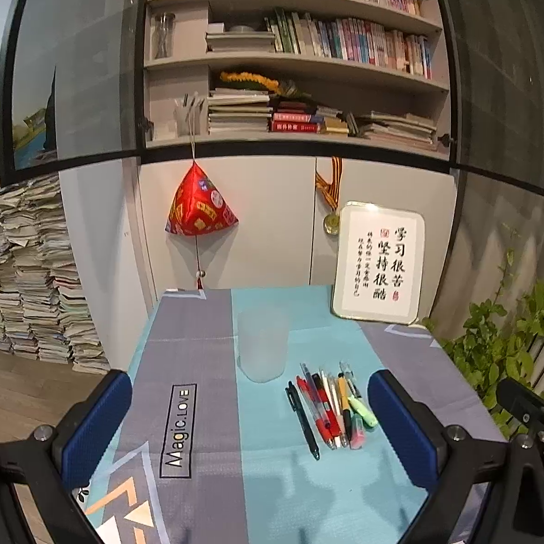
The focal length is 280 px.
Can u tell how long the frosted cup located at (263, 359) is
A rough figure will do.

Approximately 12 centimeters

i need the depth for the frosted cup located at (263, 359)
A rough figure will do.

Approximately 40 centimeters

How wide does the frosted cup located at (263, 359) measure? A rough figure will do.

Approximately 7 centimeters

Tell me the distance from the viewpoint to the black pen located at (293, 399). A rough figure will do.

Approximately 39 centimeters

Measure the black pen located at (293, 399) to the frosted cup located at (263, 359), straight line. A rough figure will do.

Approximately 7 centimeters

